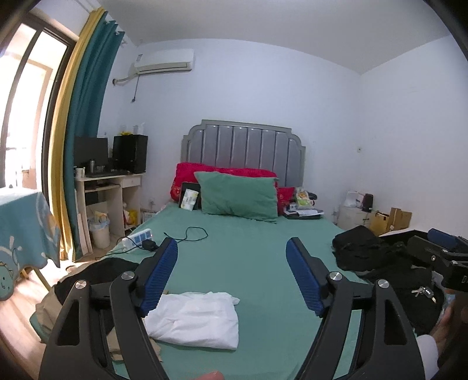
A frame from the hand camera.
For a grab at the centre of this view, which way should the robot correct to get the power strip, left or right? Left
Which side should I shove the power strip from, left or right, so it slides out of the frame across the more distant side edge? Left
